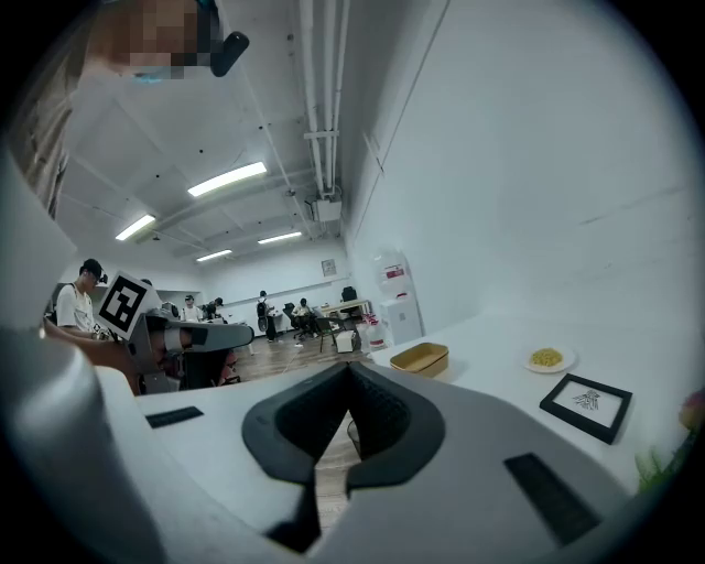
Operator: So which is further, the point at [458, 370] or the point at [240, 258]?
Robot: The point at [240, 258].
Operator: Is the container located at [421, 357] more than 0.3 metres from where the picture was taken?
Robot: Yep.
